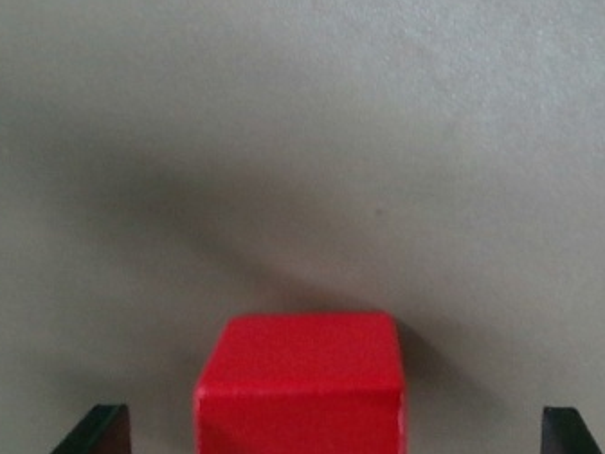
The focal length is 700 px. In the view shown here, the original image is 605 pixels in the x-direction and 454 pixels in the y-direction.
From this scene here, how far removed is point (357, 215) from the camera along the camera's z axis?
19.7 centimetres

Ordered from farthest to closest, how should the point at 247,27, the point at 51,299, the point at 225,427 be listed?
1. the point at 51,299
2. the point at 247,27
3. the point at 225,427

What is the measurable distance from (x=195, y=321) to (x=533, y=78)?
0.386ft

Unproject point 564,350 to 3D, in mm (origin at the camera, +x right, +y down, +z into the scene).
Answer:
(78, 37, 203)

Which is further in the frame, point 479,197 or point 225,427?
point 479,197

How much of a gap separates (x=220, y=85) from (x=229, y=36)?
1.3cm

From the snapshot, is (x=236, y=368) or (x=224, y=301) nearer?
(x=236, y=368)

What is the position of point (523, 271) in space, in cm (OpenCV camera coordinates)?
(6.4, 1.3, 19.8)

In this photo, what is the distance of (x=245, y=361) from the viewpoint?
169 millimetres

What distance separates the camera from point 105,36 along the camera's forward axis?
0.189 meters

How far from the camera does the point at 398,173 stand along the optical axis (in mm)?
194

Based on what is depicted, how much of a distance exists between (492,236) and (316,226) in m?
0.050

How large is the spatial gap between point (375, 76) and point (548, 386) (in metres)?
0.105

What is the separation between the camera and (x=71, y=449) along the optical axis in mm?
138

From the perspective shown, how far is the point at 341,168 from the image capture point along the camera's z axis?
0.637 feet

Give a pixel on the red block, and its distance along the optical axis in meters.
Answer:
[299,445], 0.155 meters

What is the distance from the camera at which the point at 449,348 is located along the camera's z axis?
0.205 m

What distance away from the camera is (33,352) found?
0.212 meters
